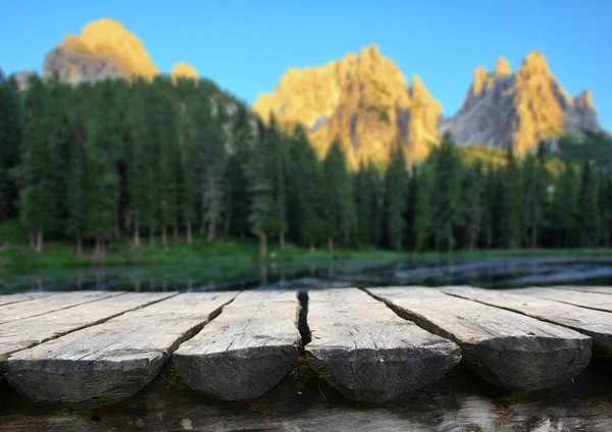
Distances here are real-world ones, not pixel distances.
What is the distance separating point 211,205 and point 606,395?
51411 mm

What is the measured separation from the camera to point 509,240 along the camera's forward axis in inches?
2363

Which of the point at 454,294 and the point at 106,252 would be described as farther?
the point at 106,252

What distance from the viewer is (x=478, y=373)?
1.50 meters

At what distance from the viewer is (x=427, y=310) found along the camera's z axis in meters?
2.27

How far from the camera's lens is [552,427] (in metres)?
1.51

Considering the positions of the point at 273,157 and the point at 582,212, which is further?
the point at 582,212

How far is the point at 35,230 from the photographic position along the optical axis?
131ft

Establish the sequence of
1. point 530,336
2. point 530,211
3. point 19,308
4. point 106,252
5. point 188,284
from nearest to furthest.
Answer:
point 530,336, point 19,308, point 188,284, point 106,252, point 530,211

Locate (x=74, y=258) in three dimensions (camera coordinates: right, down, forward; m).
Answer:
(-21.80, 3.99, 38.50)

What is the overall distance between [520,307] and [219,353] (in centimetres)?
186

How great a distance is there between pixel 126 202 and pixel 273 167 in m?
17.8

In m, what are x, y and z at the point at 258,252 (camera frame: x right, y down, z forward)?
(-5.59, 4.27, 48.09)

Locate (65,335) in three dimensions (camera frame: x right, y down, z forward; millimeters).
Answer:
(-1050, 524, 1784)

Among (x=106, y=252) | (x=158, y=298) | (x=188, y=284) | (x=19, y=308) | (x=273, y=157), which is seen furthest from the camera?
(x=273, y=157)

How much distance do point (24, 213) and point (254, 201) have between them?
23.1 metres

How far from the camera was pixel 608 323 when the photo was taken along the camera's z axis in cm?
177

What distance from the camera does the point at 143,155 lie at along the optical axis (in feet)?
158

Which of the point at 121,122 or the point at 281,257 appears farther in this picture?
the point at 121,122

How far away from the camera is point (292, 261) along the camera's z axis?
40531 millimetres

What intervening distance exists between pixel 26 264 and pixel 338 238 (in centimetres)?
3537

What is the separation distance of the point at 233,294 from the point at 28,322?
180 centimetres

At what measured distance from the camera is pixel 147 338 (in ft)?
5.36
